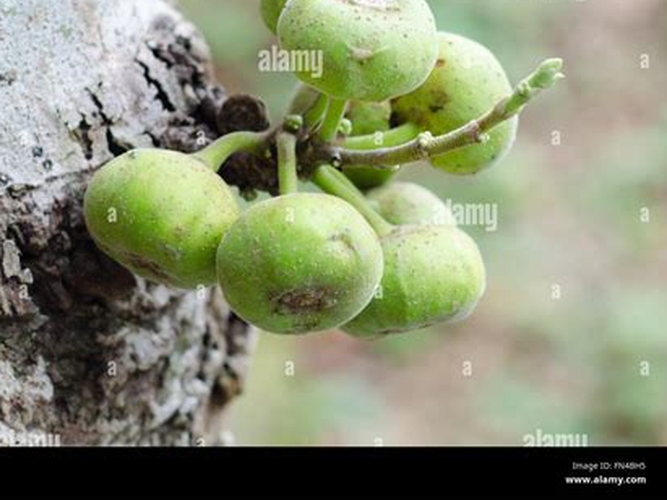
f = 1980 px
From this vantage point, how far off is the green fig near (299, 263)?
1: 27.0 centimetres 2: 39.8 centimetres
2
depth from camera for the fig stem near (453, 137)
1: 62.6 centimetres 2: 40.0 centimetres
2
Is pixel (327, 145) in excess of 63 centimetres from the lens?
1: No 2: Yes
1
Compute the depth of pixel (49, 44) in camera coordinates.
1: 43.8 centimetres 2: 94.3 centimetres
1
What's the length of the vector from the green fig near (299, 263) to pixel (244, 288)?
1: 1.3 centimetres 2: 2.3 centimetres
1
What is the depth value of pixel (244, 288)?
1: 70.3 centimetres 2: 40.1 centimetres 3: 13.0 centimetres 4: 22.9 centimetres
2
